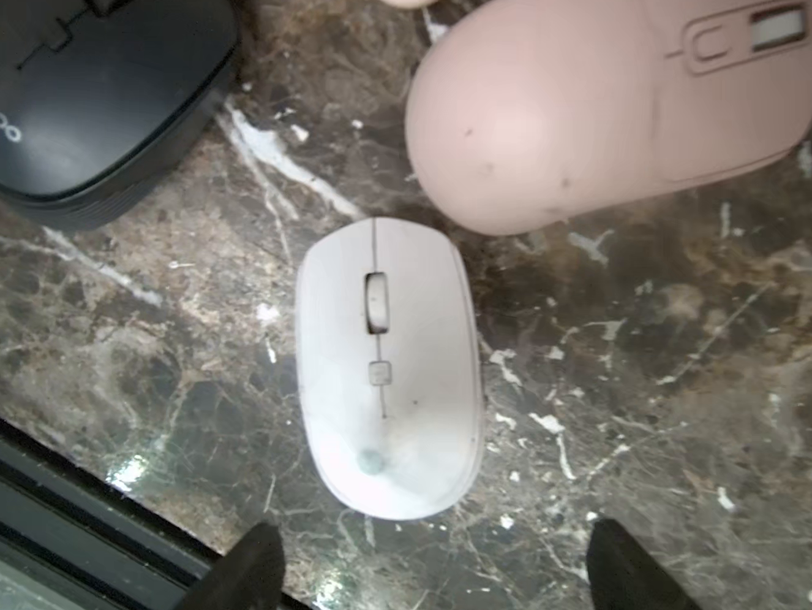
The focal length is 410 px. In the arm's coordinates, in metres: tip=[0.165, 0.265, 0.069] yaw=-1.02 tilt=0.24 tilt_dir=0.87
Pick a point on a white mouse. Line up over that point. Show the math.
White mouse: pixel (388, 367)
Where the gripper would land: (446, 458)
Error right in the picture ≈ -0.018 m
Error up in the picture ≈ 0.026 m
Picture right, in the arm's axes = (cos(yaw), sin(yaw)) = (cos(-1.02), sin(-1.02)) = (0.523, -0.852)
Picture up, in the arm's axes = (-sin(yaw), cos(yaw)) = (0.852, 0.523)
Move = error right · picture right + error up · picture up = -0.018 · (0.523, -0.852) + 0.026 · (0.852, 0.523) = (0.013, 0.029) m
New position = tip + move = (0.165, 0.265) + (0.013, 0.029) = (0.178, 0.294) m
Length of the move = √(0.013² + 0.029²) = 0.032 m
Lined up to begin with (within 0.02 m)? 0.032 ≥ 0.02, so no
